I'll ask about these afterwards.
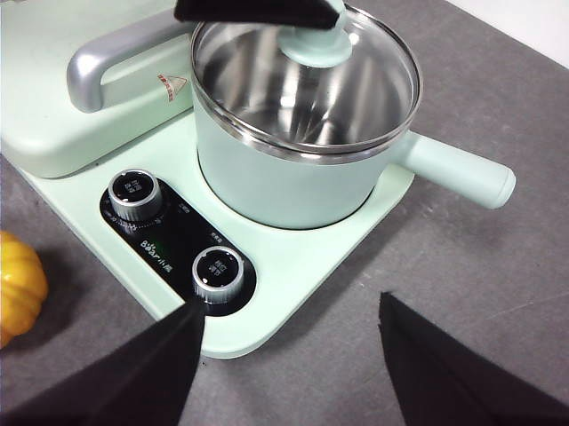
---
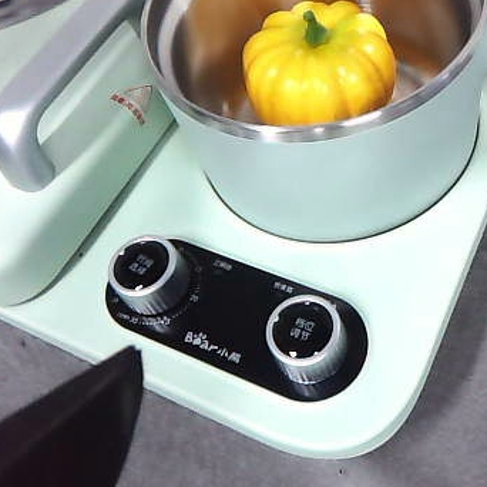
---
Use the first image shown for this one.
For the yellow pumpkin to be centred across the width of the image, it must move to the right.
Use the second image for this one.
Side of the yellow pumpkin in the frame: right.
